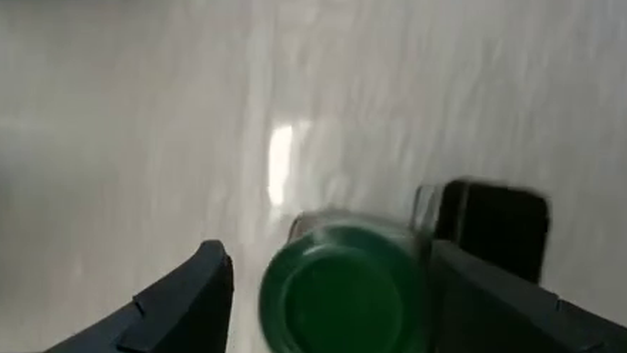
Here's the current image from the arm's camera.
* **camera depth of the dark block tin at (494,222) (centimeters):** 13.6
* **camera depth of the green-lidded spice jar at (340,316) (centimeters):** 11.3
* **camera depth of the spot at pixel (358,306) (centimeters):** 11.3
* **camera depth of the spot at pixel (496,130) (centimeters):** 21.8
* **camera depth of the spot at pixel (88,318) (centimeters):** 23.6
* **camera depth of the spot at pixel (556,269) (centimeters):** 21.2
